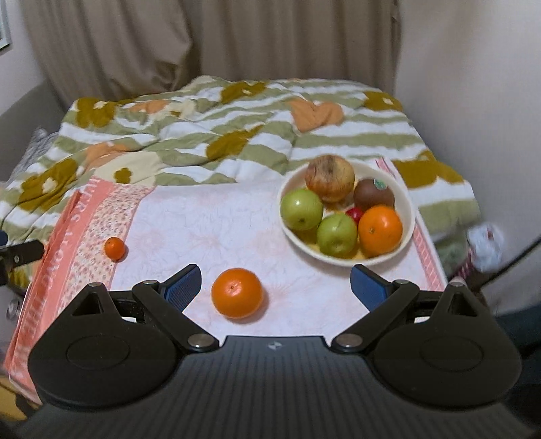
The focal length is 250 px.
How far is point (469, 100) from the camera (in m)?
0.64
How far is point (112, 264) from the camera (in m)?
0.34
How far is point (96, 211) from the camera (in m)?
0.42
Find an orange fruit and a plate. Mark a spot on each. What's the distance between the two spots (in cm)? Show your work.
Orange fruit: at (237, 290), depth ≈ 26.1 cm
Plate: at (363, 171), depth ≈ 40.4 cm
Offset in the image plane ≈ 24.2 cm
Depth offset = 40.4 - 26.1 = 14.3 cm
Straight-line distance = √(offset in the image plane² + depth offset²) = √(24.2² + 14.3²) = 28.1 cm
